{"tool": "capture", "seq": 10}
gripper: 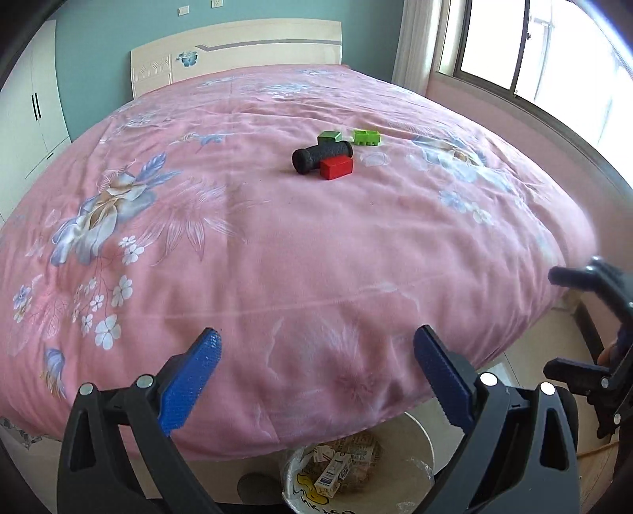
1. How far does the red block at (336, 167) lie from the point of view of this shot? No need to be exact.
The camera is 283 millimetres from the red block at (336, 167).
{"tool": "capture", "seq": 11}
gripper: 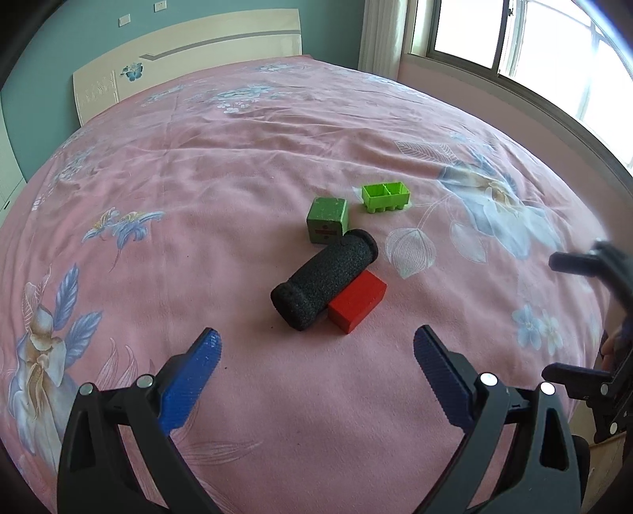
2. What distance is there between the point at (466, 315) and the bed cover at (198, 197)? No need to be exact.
281 millimetres
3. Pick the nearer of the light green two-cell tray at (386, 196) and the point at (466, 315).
The point at (466, 315) sits closer.
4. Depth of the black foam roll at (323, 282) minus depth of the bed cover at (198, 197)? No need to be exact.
Looks like -83 millimetres.
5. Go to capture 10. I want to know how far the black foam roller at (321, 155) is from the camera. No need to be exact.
Estimated at 287 millimetres.
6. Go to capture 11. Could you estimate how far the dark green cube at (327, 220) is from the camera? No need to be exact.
Its depth is about 189 millimetres.
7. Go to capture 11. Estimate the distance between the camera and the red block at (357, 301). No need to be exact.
154 millimetres.
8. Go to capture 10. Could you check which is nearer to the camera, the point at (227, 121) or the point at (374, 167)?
It looks like the point at (374, 167) is nearer.
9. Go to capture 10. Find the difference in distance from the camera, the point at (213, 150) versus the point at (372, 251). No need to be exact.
127 millimetres, approximately.
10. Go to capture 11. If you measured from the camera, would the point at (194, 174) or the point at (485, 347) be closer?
The point at (485, 347) is in front.
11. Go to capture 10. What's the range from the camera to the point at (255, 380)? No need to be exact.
I'd say 146 millimetres.
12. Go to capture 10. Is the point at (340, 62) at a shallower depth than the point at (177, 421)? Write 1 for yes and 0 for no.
0
